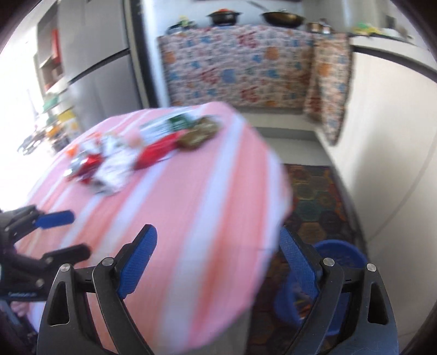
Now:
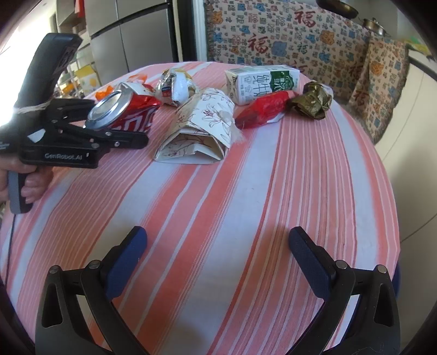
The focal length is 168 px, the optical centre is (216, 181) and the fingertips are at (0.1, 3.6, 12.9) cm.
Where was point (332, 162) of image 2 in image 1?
[192, 181]
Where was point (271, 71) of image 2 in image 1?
[168, 118]
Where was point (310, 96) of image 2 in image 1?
[193, 132]
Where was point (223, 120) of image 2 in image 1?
[118, 169]
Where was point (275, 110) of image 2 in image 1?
[165, 150]
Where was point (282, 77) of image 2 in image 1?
[180, 120]
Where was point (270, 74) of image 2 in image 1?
[168, 121]
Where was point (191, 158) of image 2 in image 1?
[102, 193]
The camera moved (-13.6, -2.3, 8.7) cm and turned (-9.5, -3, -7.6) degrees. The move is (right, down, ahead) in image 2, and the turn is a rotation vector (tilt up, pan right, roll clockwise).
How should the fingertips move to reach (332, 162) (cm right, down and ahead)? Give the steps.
Match in image 1: (192, 181)
Lens distortion: too large to triangulate
Depth by eye: about 14.2 cm
Right of the camera: about 11.8 cm
Down from the camera: about -2.0 cm
Offset = (right, down, depth) - fingertips = (11.8, -2.0, 14.2) - (0.1, 3.6, 12.9) = (11.7, -5.6, 1.3) cm
Between the fingers? no
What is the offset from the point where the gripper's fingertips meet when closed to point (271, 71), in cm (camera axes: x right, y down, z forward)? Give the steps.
Match in image 1: (168, 118)
Lens distortion: too large to triangulate
Depth by eye: about 18.8 cm
Right of the camera: about 7.6 cm
Down from the camera: about -15.2 cm
Offset = (right, down, depth) - fingertips = (7.6, -15.2, 18.8) - (0.1, 3.6, 12.9) = (7.5, -18.8, 5.9) cm
Between the fingers? no
